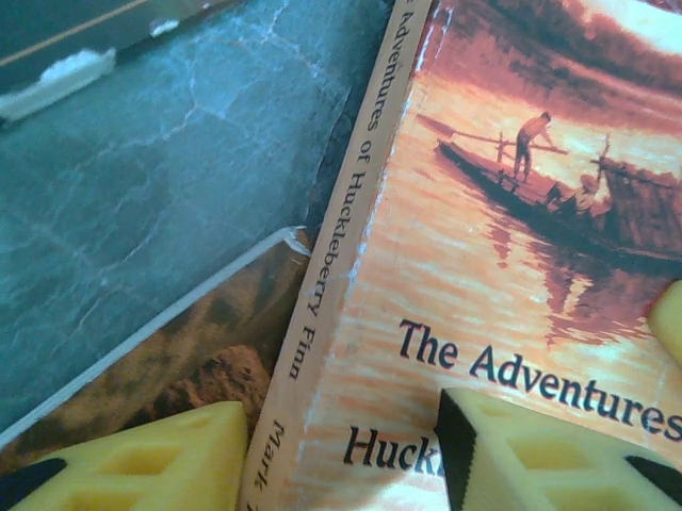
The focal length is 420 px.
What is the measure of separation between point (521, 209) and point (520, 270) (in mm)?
14

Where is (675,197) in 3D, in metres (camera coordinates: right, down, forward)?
(0.090, -0.016, 0.111)

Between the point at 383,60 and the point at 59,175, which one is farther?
the point at 383,60

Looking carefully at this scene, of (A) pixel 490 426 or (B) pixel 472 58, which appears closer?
(A) pixel 490 426

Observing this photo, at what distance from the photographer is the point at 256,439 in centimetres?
9.5

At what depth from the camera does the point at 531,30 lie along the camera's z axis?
0.318 ft

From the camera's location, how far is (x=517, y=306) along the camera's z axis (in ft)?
0.320

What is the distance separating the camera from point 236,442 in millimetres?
86

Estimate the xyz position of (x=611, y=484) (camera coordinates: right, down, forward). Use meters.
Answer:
(0.038, 0.031, 0.057)

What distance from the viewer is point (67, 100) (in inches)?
3.12

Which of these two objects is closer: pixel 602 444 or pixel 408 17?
pixel 602 444

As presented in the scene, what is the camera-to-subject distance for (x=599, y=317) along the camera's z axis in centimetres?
10.4

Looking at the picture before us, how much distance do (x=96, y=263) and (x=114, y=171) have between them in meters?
0.019

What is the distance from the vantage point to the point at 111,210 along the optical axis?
3.36 inches

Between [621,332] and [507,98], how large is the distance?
6.6cm

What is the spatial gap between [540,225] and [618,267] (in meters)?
0.026

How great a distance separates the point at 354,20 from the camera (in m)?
0.106

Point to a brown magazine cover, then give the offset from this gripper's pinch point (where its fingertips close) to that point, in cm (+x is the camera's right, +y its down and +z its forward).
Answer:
(181, 363), offset (-3.3, -1.2, -0.7)
